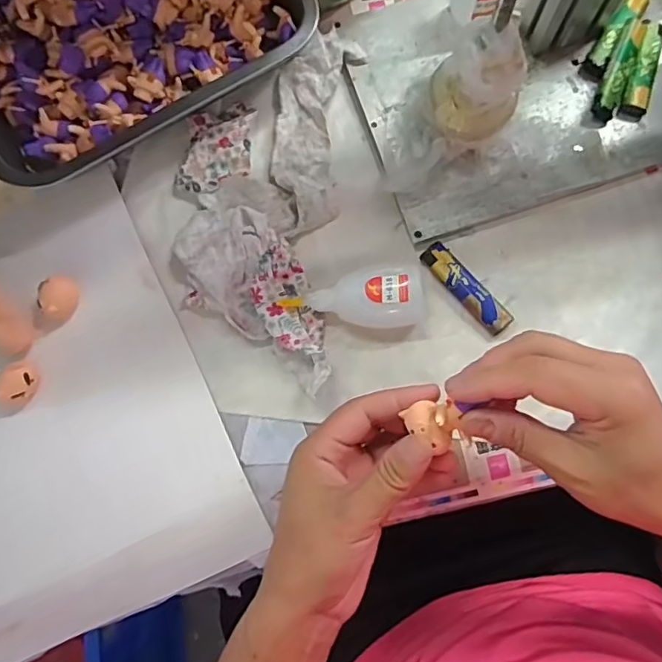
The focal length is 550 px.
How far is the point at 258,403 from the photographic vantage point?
1.308 feet

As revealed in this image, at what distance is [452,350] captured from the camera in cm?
39.7

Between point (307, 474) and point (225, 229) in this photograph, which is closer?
point (307, 474)

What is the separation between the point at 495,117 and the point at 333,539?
288mm

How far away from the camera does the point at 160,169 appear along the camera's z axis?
42.7 centimetres

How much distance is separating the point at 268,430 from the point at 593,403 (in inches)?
8.67

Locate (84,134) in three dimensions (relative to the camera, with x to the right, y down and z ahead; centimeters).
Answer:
(-17.6, -14.4, 39.1)

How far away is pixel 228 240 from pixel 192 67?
0.133 metres

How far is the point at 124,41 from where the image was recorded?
40.2 centimetres

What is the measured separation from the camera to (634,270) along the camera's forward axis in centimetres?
40.2

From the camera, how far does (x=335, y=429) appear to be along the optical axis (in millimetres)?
320

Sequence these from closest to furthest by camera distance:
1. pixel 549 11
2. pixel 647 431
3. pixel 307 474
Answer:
pixel 647 431
pixel 307 474
pixel 549 11

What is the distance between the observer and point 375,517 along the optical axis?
0.291m

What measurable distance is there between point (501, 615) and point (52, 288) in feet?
1.300

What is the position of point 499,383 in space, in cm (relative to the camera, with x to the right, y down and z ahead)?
(8.4, 2.4, 26.8)

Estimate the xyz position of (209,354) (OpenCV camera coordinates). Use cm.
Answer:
(-8.7, 1.5, 40.5)

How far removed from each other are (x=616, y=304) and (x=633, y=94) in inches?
6.45

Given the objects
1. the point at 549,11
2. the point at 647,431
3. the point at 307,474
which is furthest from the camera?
the point at 549,11

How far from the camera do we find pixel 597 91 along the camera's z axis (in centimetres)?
40.0

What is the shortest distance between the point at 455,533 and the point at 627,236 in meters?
0.348

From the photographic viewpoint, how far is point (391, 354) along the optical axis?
0.399 m

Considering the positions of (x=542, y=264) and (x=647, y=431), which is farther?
(x=542, y=264)
